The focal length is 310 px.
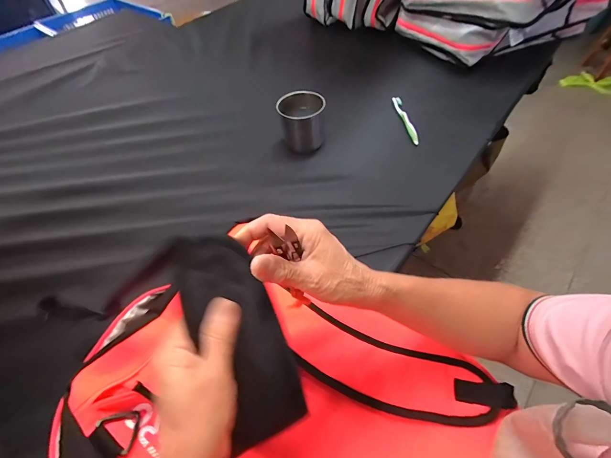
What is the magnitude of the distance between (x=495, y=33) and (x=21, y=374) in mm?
1290

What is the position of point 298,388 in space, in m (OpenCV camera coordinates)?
(-0.006, 0.132, 0.253)

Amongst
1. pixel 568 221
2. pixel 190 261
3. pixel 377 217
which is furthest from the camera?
pixel 568 221

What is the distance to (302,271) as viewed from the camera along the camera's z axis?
10.20 inches

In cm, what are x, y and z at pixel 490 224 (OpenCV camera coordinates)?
(82.0, -1.8, 135.8)

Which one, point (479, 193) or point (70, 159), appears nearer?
point (70, 159)

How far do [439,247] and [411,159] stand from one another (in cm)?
75.0

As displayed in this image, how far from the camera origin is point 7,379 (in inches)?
20.46

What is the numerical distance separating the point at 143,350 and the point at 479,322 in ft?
1.339

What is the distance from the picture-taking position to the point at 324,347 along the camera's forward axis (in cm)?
39.6

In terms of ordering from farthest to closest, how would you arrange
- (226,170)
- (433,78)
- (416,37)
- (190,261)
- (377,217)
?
(433,78) → (416,37) → (226,170) → (377,217) → (190,261)

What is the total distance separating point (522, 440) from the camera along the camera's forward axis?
0.256 m

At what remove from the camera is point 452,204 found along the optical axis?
0.826m

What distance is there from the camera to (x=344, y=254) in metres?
0.284

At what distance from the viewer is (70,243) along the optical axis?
58.6 centimetres

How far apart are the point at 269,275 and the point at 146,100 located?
2.834 ft

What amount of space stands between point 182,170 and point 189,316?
0.513m

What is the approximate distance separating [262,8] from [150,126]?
0.777m

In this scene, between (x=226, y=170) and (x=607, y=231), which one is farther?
(x=607, y=231)

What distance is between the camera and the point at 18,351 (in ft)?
1.775

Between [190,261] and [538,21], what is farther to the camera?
[538,21]

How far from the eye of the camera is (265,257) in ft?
0.800

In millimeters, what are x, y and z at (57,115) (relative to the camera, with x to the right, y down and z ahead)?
(-750, -343, 925)
